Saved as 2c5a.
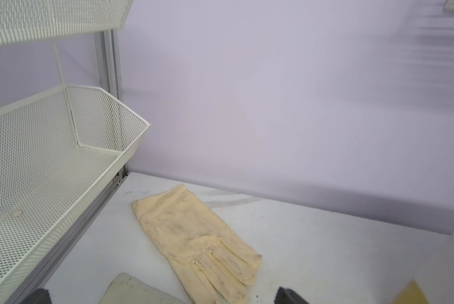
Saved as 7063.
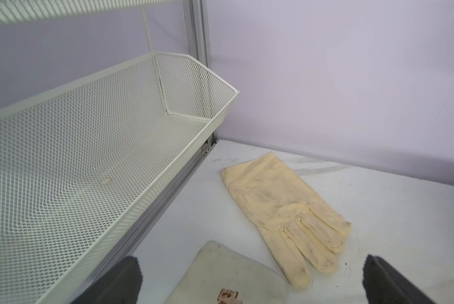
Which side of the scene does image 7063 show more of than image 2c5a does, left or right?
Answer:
left
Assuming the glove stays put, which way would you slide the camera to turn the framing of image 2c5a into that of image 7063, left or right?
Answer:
left
